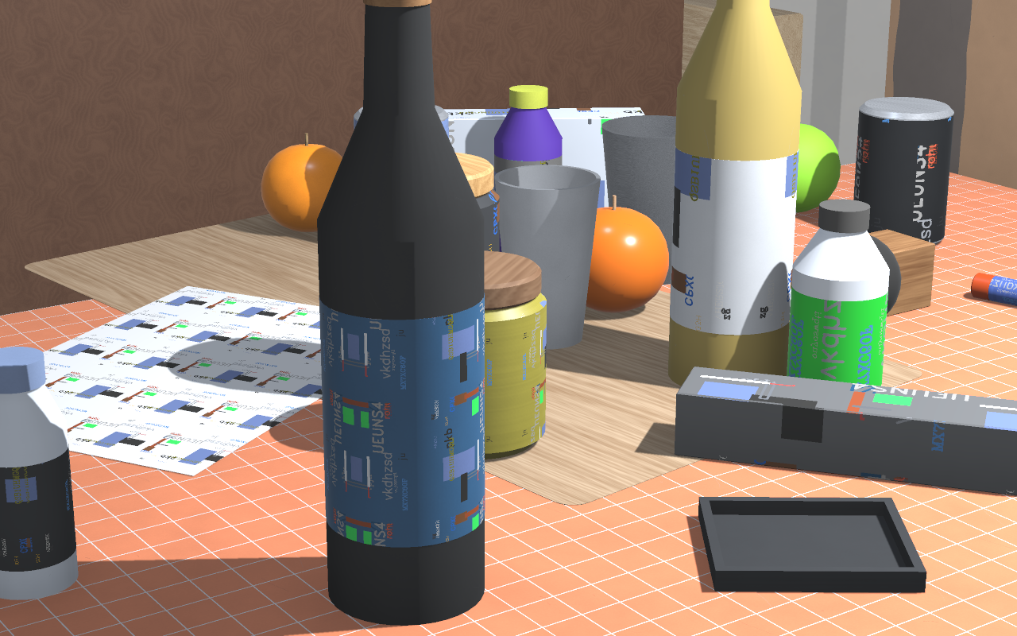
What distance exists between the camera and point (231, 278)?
1.385 metres

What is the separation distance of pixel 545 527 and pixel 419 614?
12.5 cm

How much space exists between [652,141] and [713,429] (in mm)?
341

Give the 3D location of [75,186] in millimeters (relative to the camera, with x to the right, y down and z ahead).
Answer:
(-392, -119, 1669)

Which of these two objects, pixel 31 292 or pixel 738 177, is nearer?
pixel 738 177

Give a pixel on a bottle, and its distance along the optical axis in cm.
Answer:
(402, 346), 81.6 cm

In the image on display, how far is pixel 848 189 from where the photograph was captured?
165.3cm

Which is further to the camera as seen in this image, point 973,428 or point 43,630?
point 973,428

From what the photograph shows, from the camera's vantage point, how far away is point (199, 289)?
1358 millimetres

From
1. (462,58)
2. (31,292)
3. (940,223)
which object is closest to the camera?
(940,223)

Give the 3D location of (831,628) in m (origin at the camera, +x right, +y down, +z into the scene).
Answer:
(0.150, 0.145, 0.858)

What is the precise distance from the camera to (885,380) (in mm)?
1177

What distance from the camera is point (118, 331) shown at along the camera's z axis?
49.85 inches

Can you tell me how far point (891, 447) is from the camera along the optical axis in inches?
40.00

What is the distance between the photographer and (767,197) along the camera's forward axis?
1114mm

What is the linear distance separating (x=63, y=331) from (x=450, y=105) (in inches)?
27.43

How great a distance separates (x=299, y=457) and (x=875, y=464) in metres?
0.325

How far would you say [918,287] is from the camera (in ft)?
4.310
